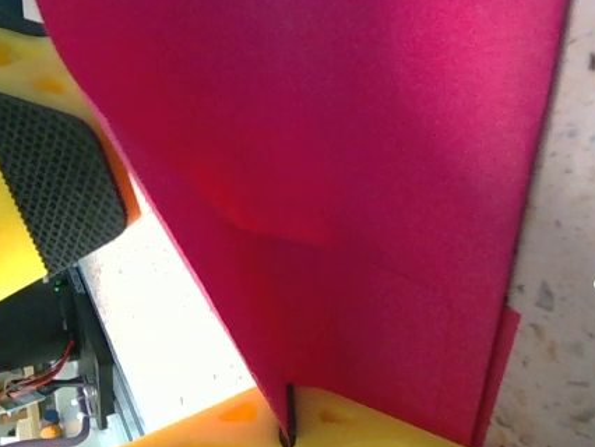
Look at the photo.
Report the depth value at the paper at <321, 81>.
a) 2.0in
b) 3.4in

b) 3.4in

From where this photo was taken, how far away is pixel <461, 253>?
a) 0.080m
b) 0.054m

a) 0.080m

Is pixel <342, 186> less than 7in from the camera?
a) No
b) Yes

b) Yes

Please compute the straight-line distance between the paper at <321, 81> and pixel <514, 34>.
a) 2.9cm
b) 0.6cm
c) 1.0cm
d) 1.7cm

a) 2.9cm

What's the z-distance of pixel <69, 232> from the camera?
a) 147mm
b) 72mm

b) 72mm

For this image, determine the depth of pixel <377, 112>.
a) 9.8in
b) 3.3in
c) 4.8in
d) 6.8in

b) 3.3in

